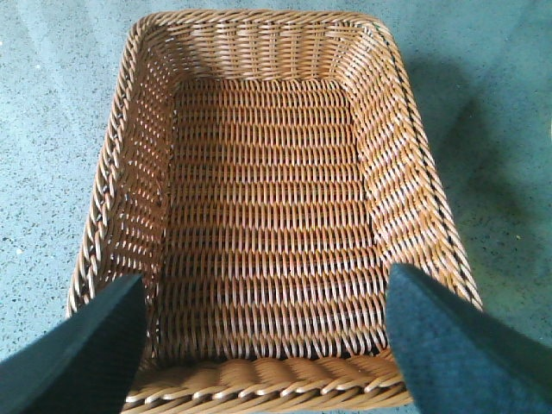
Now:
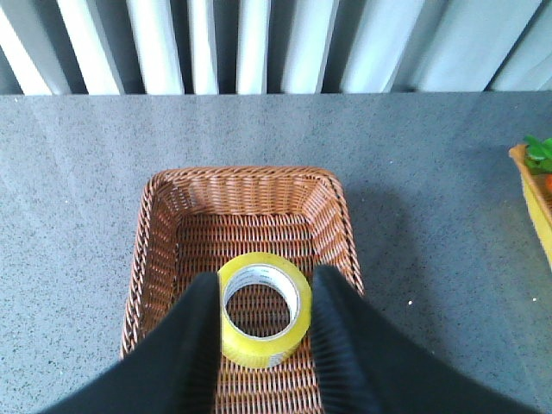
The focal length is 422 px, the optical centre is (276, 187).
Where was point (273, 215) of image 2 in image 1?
[299, 80]
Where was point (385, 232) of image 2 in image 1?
[444, 105]
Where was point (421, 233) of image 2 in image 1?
[490, 106]
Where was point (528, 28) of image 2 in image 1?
out of view
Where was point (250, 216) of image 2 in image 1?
[269, 82]
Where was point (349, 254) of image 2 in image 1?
[405, 104]
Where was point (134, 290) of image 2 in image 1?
[113, 135]
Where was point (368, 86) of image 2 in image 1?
out of view
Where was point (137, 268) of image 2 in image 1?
[117, 112]
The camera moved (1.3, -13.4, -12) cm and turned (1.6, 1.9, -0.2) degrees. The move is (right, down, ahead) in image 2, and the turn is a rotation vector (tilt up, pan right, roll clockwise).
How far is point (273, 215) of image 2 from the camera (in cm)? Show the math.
Match in image 1: (299, 80)
Lens distortion: small
Without the rotation = (299, 80) rotated by (-1.6, -1.9, 0.2) degrees = (285, 93)
Parallax in y = 93 - 215 = -122 px
Pixels from centre = 93 - 187 = -94 px
Depth = (focal length * move down - pixels from centre * move ahead) / parallax = (422 * (-13.4) - (-94) * (-12)) / (-122) = (-5654.8 - 1128) / (-122) = -6782.8 / (-122) = 55.6 cm
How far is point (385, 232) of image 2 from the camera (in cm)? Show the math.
Match in image 1: (444, 105)
Lens distortion: small
Without the rotation = (444, 105) rotated by (-1.6, -1.9, 0.2) degrees = (427, 119)
Parallax in y = 119 - 232 = -113 px
Pixels from centre = 119 - 187 = -68 px
Depth = (focal length * move down - pixels from centre * move ahead) / parallax = (422 * (-13.4) - (-68) * (-12)) / (-113) = (-5654.8 - 816) / (-113) = -6470.8 / (-113) = 57.3 cm
